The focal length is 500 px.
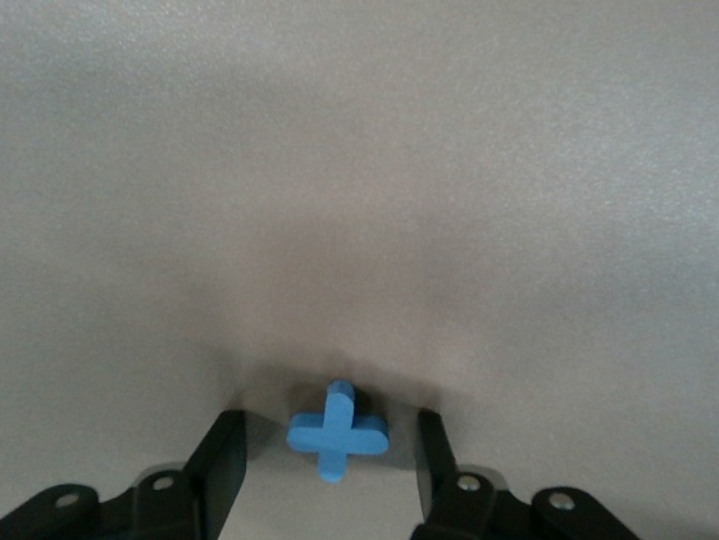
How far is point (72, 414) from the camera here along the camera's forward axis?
0.15 meters

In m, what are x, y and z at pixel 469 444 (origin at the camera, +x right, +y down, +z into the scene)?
(0.034, 0.053, 0.152)

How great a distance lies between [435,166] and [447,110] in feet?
0.05

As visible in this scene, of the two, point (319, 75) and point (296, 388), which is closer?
point (319, 75)

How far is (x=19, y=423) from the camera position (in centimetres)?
15.4

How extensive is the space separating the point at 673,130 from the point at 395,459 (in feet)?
0.40

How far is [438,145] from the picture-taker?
0.13 metres

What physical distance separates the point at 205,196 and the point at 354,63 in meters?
0.05

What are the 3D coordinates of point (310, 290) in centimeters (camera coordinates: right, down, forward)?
(-1.4, 0.6, 14.1)

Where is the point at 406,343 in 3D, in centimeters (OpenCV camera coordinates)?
(1.4, 2.1, 14.4)

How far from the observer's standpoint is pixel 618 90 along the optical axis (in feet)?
0.41

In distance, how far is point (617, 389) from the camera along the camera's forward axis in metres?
0.15

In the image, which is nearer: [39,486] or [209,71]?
[209,71]

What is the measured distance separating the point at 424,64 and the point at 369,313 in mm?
68

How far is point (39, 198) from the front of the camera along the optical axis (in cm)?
13.6

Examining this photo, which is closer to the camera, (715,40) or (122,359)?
(715,40)

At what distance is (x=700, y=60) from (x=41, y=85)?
6.68 inches

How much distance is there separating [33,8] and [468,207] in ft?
0.40

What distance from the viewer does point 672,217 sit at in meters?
0.13

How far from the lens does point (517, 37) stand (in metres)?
0.12

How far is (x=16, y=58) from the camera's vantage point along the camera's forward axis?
0.417 feet
